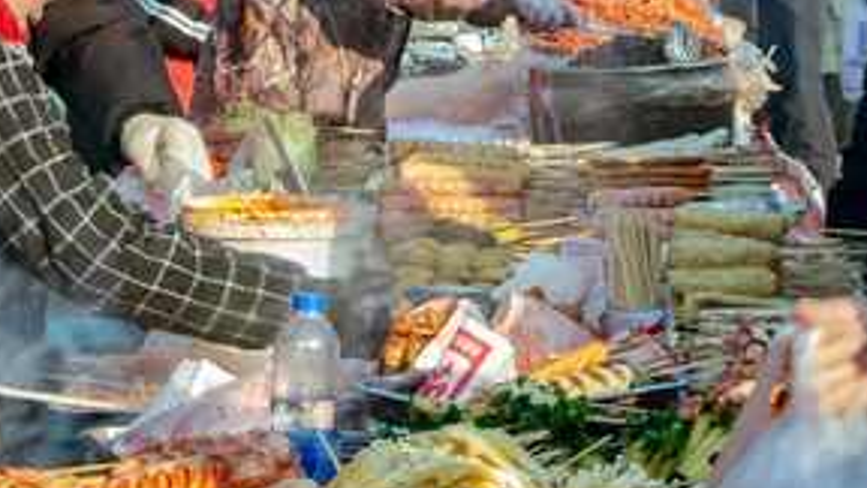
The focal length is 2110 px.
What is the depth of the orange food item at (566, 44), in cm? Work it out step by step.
Edge pixels: (527, 40), (612, 40)
Real size: about 29.4 cm
Size in the image = 612 - 527 = 85 px
Distance = focal length * real size / size in the image = 2110 * 29.4 / 85 = 729.8 cm
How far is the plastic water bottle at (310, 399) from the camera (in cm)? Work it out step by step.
Edge pixels: (306, 289), (306, 476)
Real size: about 33.9 cm
Size in the image = 476 - 289 = 187 px
Distance = focal length * real size / size in the image = 2110 * 33.9 / 187 = 382.5 cm
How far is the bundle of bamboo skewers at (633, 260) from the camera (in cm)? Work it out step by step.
Edge pixels: (633, 207), (633, 314)
Real size: about 24.8 cm
Size in the image = 314 - 207 = 107 px
Distance = focal length * real size / size in the image = 2110 * 24.8 / 107 = 489.0 cm
